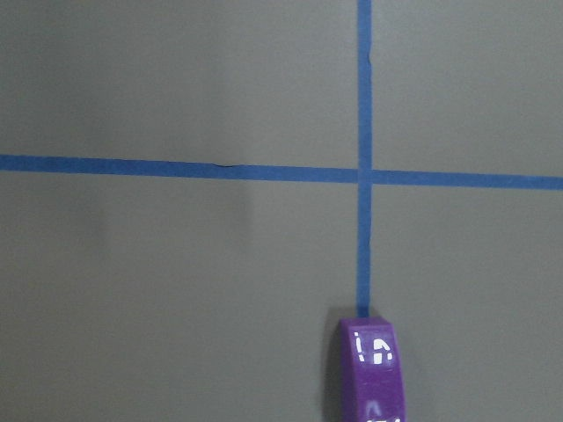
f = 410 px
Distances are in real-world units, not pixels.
[request] What's the distance between the spot at (452, 126) and the spot at (64, 318)? Roughly is fine.
[reply] Around 29 cm.
[request] how far between the spot at (391, 219) and the spot at (379, 127)
Roughly is fine.
[reply] Roughly 6 cm.
[request] How far apart are the spot at (324, 282) and the spot at (281, 163) in real space, point to point? Roughly is fine.
[reply] Roughly 9 cm in a straight line.
